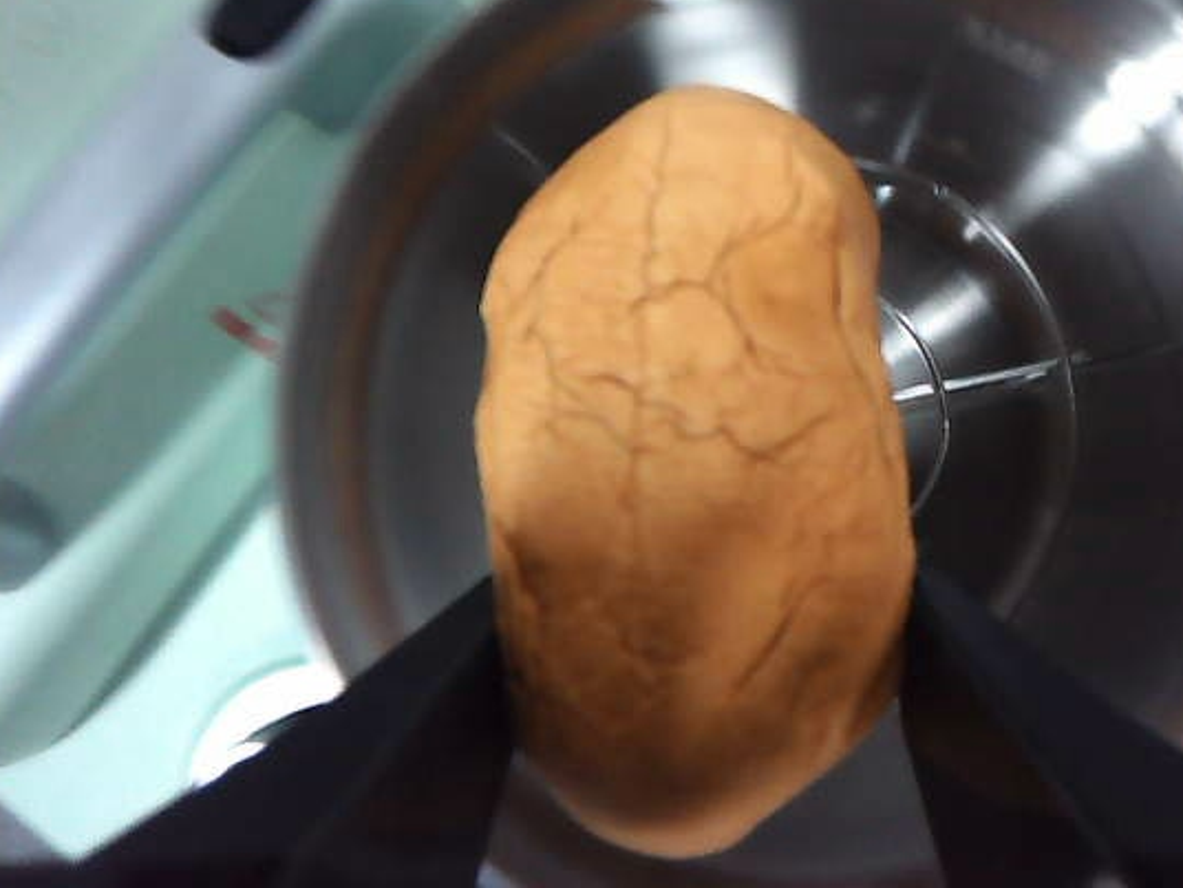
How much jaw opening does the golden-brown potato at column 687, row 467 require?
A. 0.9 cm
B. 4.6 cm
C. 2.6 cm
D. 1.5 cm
B.
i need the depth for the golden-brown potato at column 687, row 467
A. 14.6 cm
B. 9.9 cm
B.
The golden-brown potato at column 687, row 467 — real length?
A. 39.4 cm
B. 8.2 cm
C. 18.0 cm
B.
